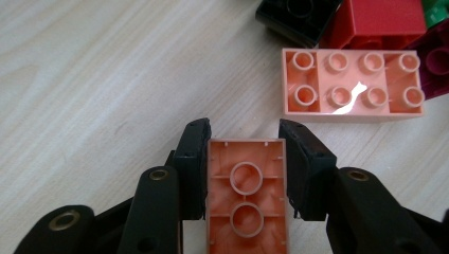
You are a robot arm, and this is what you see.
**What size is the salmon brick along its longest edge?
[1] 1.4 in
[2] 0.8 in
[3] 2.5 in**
[3] 2.5 in

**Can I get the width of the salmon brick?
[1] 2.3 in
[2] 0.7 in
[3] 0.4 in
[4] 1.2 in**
[4] 1.2 in

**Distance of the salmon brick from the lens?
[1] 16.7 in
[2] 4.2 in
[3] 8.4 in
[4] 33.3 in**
[2] 4.2 in

